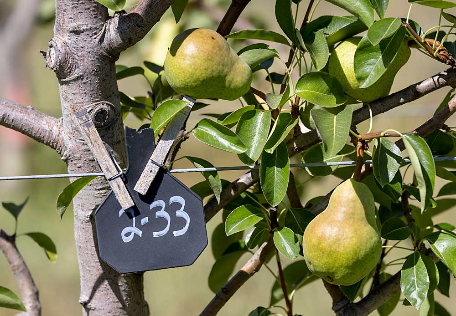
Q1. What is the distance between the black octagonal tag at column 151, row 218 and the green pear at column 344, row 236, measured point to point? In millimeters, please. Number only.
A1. 151

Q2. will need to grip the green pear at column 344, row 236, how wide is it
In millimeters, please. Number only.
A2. 58

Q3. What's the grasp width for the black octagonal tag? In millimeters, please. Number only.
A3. 84

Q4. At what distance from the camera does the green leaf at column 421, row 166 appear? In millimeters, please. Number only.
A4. 537

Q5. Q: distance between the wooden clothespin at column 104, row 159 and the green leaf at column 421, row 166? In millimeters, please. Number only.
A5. 242

